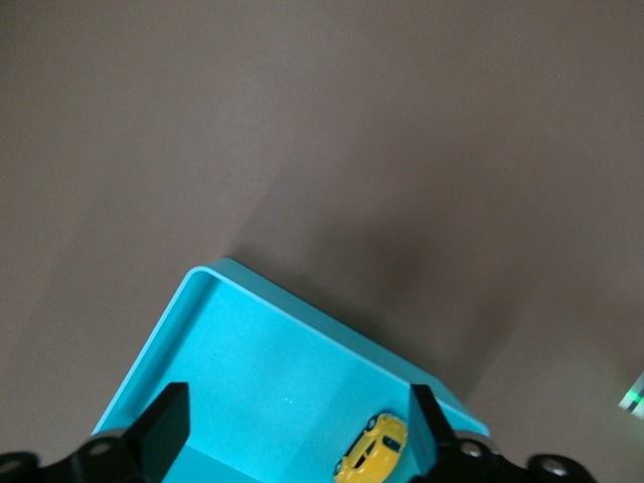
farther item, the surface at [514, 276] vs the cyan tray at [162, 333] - the surface at [514, 276]
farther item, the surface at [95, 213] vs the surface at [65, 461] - the surface at [95, 213]
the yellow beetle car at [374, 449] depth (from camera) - 0.433 m
